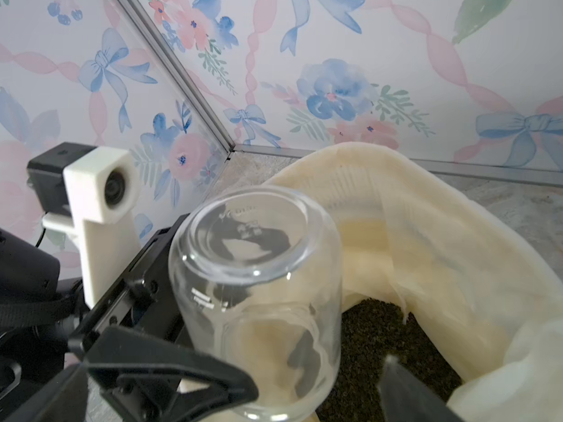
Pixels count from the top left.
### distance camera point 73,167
14.0 centimeters

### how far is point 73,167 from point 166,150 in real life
70.1 centimeters

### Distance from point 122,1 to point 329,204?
64.4 centimeters

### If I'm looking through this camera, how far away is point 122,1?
62.7 centimeters

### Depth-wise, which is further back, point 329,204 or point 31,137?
point 31,137

